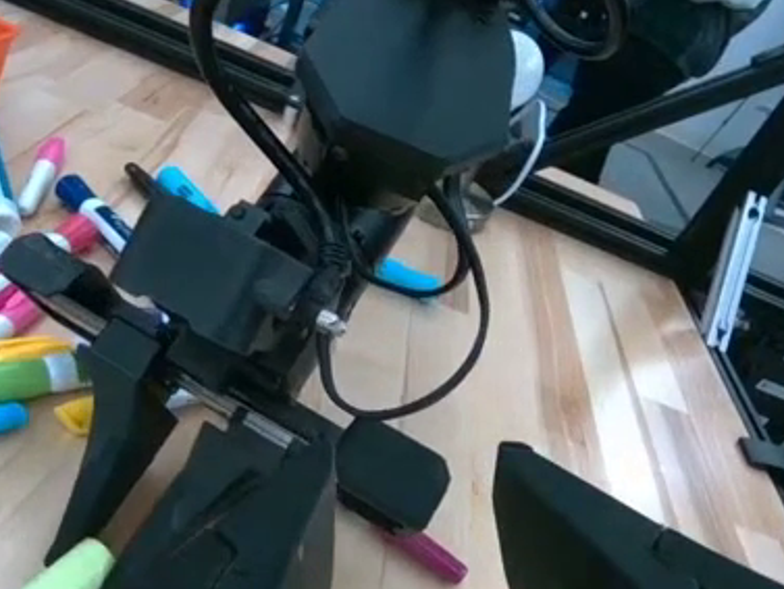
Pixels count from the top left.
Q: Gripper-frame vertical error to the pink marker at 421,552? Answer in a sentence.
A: Moving 12.6 cm down aligns it.
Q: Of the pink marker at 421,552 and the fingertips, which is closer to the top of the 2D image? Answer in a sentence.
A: The fingertips are closer to the top edge than the pink marker at 421,552.
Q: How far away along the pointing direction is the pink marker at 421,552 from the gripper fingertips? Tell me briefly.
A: Looks like 15.4 cm.
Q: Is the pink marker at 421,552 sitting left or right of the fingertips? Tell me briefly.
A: Right, that's it.
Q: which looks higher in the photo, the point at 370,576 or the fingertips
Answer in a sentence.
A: In the photo, the fingertips appear higher than the point at 370,576.
